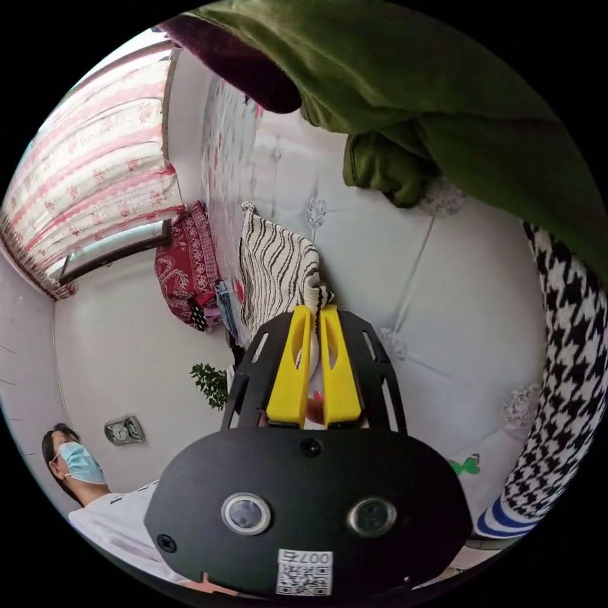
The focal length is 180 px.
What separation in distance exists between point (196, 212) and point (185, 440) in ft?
9.264

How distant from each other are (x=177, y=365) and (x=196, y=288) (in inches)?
40.66

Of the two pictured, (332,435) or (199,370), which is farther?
(199,370)

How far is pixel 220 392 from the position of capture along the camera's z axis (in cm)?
151.4

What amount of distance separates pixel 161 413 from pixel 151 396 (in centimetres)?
23.9

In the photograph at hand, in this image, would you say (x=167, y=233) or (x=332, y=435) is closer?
(x=332, y=435)

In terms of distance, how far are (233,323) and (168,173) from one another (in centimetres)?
178.9

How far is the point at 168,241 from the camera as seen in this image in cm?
166.2

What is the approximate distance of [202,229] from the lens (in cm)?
184.2

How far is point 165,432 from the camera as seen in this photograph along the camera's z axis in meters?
1.483

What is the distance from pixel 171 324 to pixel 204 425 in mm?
1349

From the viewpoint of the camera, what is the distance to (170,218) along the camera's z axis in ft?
5.676

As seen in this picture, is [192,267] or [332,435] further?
[192,267]

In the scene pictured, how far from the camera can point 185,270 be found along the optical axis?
1685 millimetres

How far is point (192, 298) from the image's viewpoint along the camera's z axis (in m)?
1.726

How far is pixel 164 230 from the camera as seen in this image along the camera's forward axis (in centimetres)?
164.5

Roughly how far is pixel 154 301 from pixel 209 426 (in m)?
1.761

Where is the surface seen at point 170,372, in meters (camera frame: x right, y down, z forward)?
(-1.636, 0.783, 1.779)

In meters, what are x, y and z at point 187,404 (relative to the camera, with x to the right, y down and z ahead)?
(-1.396, 1.156, 1.739)

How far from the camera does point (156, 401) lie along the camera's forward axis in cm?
157.4

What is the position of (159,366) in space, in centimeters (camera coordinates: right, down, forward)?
(-178.0, 70.9, 174.1)
